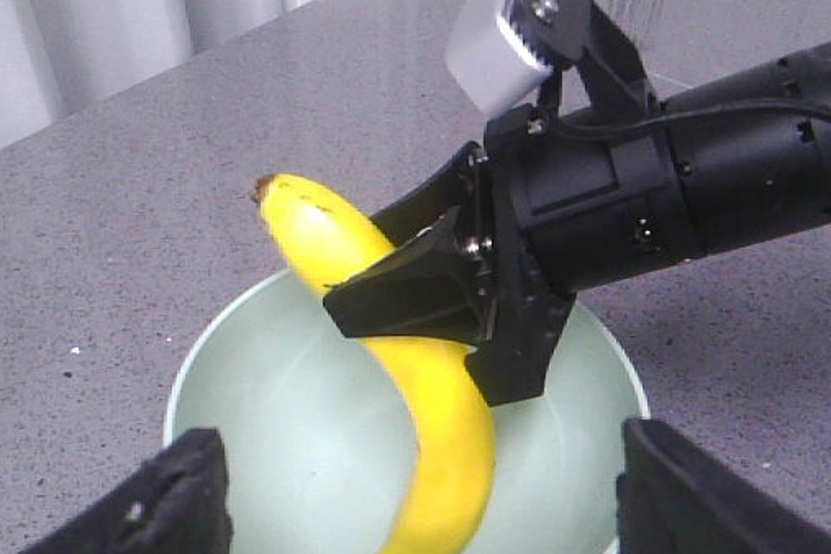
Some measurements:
In the direction the fingers point, how far is the bowl near (274, 438) ahead of the jaws? (in inches) Just the number.
9.1
How far sideways must you move the gripper to be aligned with the bowl near (274, 438)? (in inches)
left by 2.6
Side of the banana near (448, 451) with respect to the end effector: left or right?
right
So how far away from us is the banana near (448, 451) in this picture? (in inches) Just the number.
12.3
